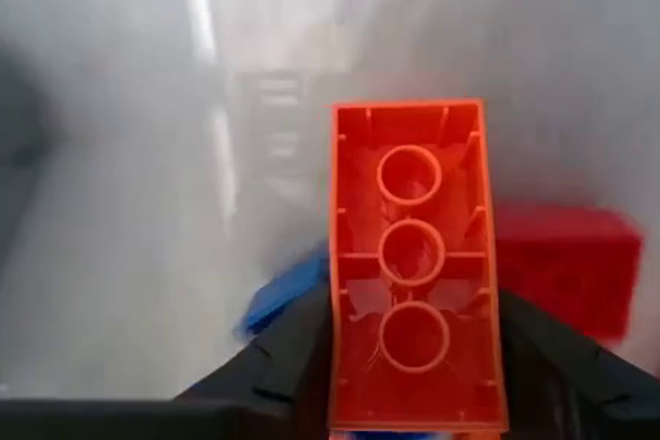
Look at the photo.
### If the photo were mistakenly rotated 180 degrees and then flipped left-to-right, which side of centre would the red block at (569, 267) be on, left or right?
Right.

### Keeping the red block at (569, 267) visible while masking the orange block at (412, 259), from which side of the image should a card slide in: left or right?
Left.

